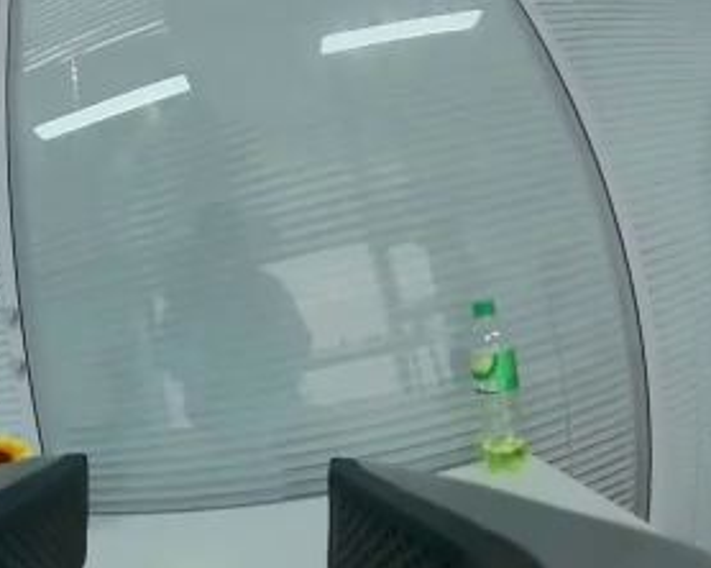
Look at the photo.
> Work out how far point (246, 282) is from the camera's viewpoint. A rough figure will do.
Maybe 24 inches.
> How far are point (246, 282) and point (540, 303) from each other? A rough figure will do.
approx 19 inches
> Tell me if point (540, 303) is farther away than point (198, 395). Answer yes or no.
Yes.
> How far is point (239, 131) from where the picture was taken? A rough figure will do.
Close to 24 inches.
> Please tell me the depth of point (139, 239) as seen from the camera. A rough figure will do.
Point (139, 239) sits about 23 inches away.
